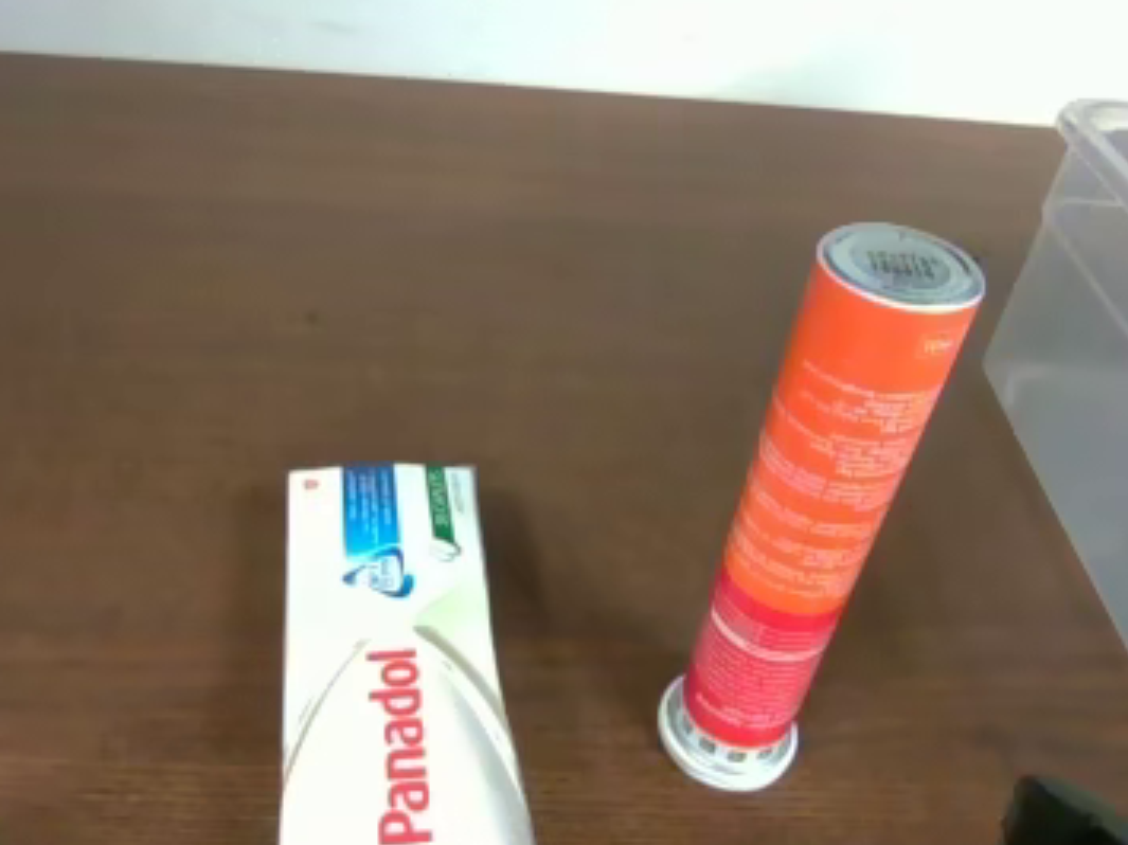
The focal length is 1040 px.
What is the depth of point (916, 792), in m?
0.25
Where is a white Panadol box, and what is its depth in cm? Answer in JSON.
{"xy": [401, 795], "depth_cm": 21.1}
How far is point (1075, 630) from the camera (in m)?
0.30
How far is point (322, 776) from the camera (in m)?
0.21
